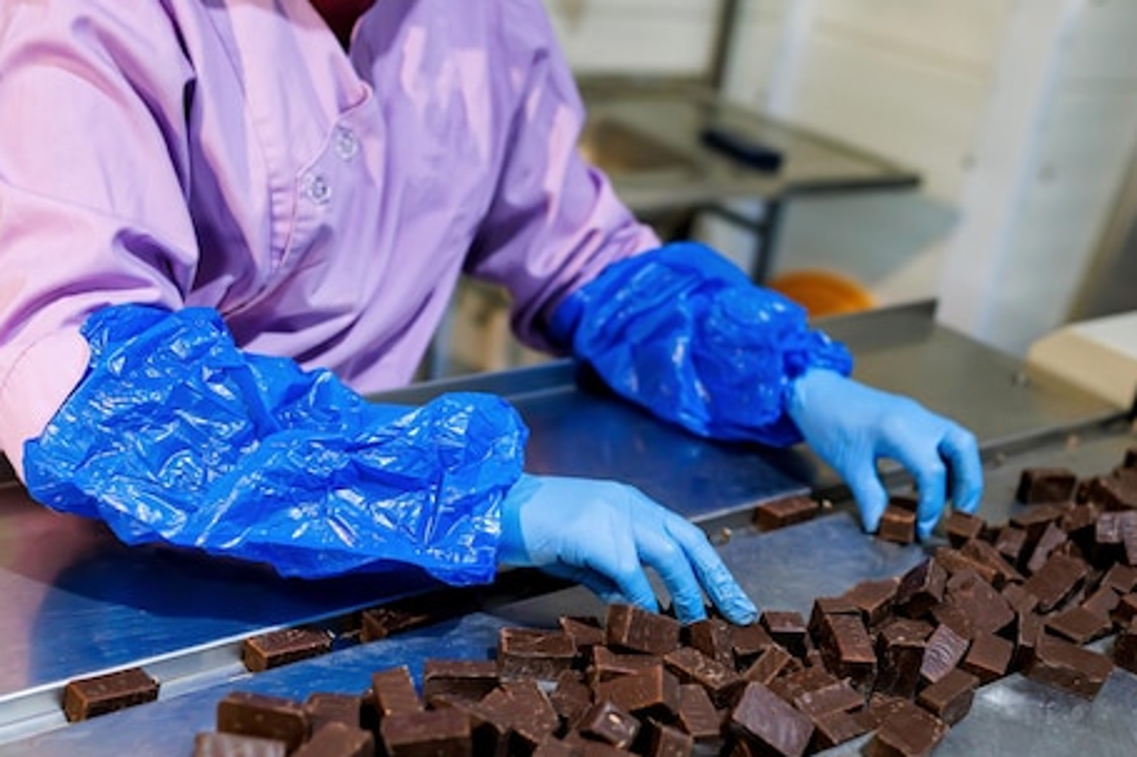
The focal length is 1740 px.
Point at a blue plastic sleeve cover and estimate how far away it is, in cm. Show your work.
Position in the image: (273, 455)
Endpoints: (58, 415), (498, 500)
Size in pixels = sqrt((498 - 58)**2 + (500 - 415)**2) = 448 px
Real size ~ 27.0 cm
Depth = focal length * real size / size in pixels = 1740 * 27.0 / 448 = 104.9 cm
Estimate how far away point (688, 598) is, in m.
1.140
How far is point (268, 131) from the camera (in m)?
1.157
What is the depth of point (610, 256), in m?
1.484
